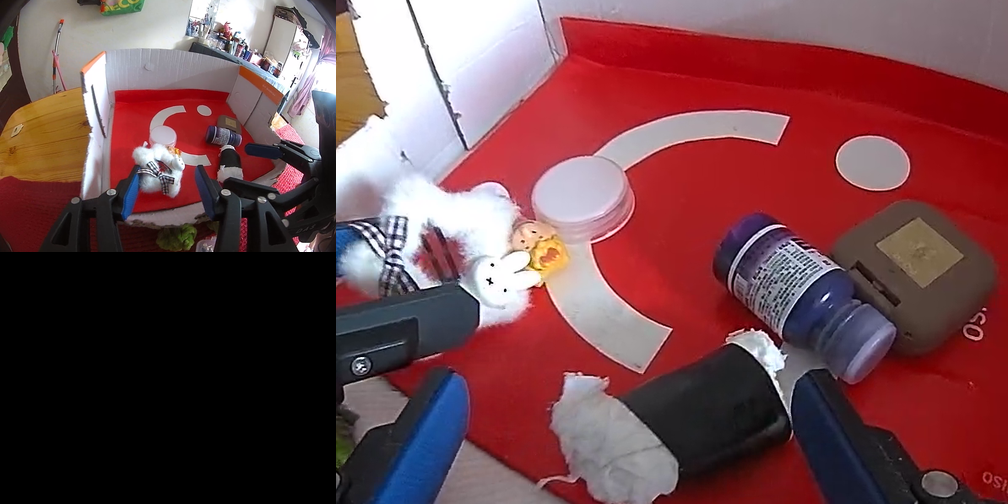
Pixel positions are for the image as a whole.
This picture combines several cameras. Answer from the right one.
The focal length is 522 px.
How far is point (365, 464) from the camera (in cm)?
7.8
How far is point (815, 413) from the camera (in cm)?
9.7
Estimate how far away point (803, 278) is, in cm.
14.0
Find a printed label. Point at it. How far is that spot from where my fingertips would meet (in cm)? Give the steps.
Where the fingertips would meet: pixel (632, 385), depth ~ 12.9 cm
Printed label: pixel (792, 284), depth ~ 14.1 cm
Forward = object depth - fingertip depth = 14.1 - 12.9 = 1.2 cm
Right of the fingertips ~ 4.5 cm
Down from the fingertips ~ -2.5 cm
Total distance = sqrt(forward**2 + right**2 + down**2) = sqrt(1.2**2 + 4.5**2 + (-2.5)**2) = 5.3 cm
